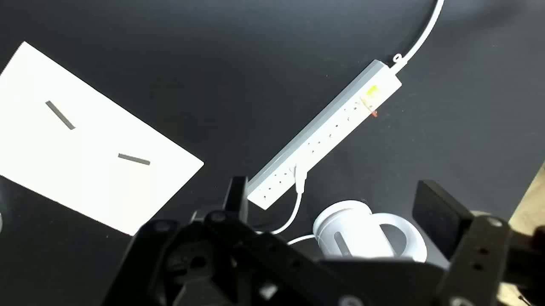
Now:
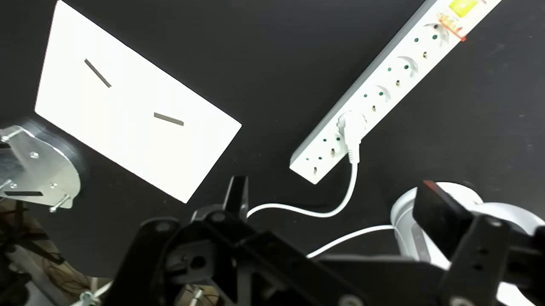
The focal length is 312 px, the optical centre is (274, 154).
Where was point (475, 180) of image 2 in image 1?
[368, 198]
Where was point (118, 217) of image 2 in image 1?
[43, 259]
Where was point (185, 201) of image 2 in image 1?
[132, 234]
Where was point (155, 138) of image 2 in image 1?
[112, 176]
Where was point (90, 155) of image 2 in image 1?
[19, 196]
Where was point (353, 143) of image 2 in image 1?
[300, 178]
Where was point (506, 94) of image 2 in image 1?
[388, 144]
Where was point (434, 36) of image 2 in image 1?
[355, 108]
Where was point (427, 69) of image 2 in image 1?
[351, 128]
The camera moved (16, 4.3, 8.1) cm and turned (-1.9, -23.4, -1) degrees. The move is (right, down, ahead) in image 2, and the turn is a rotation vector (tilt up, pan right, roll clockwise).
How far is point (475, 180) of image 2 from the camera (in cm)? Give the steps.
In image 1: (368, 198)
Lens distortion: small
With the camera's turn undone = (368, 198) rotated by (1.9, 23.4, 1) degrees = (535, 200)
Parallax in x = 535 - 475 = 60 px
Pixels from centre = 535 - 274 = 261 px
Depth = (focal length * move right - pixels from centre * move ahead) / parallax = (312 * 16 - 261 * 8.1) / 60 = (4992 - 2114.1) / 60 = 2877.9 / 60 = 48.0 cm
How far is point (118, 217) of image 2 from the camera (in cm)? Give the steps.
In image 1: (43, 259)
Lens distortion: small
With the camera's turn undone = (43, 259) rotated by (1.9, 23.4, 1) degrees = (201, 228)
Parallax in x = 201 - 118 = 83 px
Pixels from centre = 201 - 274 = -73 px
Depth = (focal length * move right - pixels from centre * move ahead) / parallax = (312 * 16 - (-73) * 8.1) / 83 = (4992 - (-591.3)) / 83 = 5583.3 / 83 = 67.3 cm
